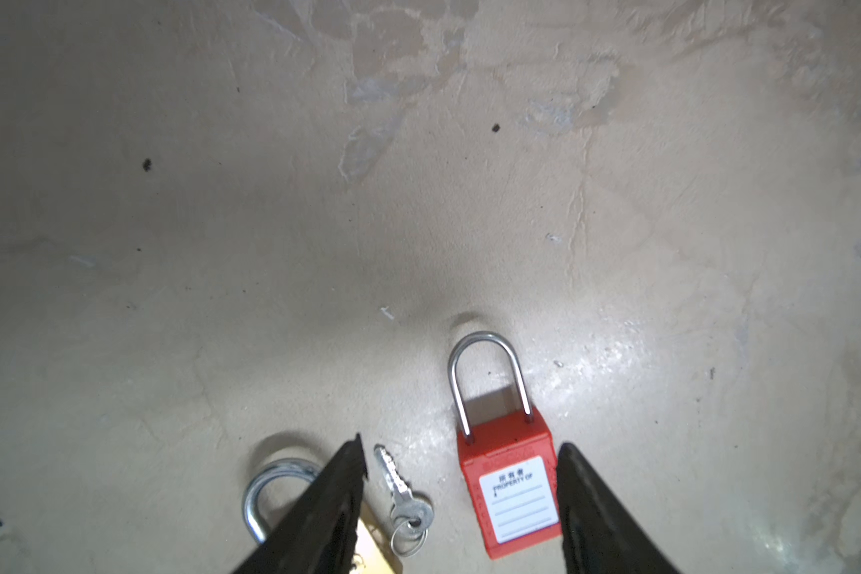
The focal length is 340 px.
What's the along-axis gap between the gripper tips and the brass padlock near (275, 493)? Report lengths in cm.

About 3.2 cm.

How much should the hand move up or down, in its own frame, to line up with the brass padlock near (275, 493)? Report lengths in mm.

Down: 62 mm.

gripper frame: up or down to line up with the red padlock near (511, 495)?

Down.

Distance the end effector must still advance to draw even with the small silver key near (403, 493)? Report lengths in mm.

About 33 mm.

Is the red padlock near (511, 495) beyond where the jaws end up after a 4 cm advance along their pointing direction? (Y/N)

N.

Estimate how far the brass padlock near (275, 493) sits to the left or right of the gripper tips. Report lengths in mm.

Left: 81 mm.

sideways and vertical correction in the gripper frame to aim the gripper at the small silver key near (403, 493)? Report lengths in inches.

Left: 1.0 in; down: 2.5 in.

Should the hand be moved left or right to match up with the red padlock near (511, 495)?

Right.

